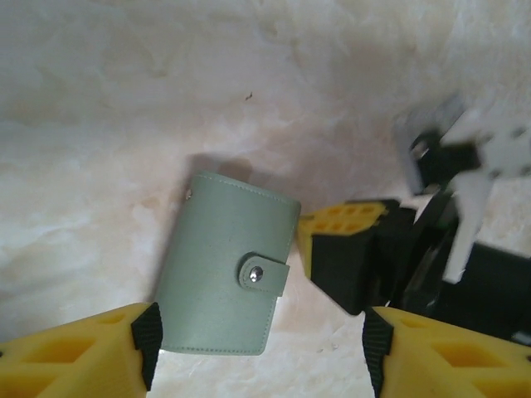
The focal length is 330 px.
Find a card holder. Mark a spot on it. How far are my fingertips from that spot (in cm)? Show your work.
Where the fingertips would meet: pixel (262, 320), depth ≈ 9.4 cm
Card holder: pixel (226, 269), depth ≈ 19.5 cm
Forward = object depth − fingertip depth = 19.5 − 9.4 = 10.1 cm
Right of the fingertips ≈ -2.1 cm
Down from the fingertips ≈ 0.6 cm
Total distance = √(forward² + right² + down²) = √(10.1² + (-2.1)² + 0.6²) = 10.3 cm
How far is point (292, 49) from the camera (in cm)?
23.5
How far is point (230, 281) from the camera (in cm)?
19.7
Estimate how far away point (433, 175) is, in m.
0.14
